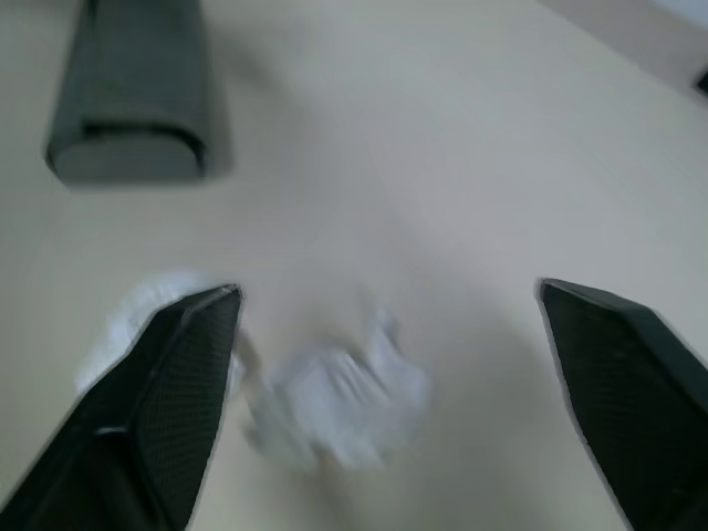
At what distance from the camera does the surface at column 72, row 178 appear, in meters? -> 0.194 meters
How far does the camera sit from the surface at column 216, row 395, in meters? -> 0.085 meters
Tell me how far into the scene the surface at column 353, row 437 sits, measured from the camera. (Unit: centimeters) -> 14.7 centimeters
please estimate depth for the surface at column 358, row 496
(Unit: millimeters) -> 134 millimeters
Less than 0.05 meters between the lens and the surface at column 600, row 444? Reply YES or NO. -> NO
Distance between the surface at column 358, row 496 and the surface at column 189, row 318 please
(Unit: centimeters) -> 9.2 centimeters
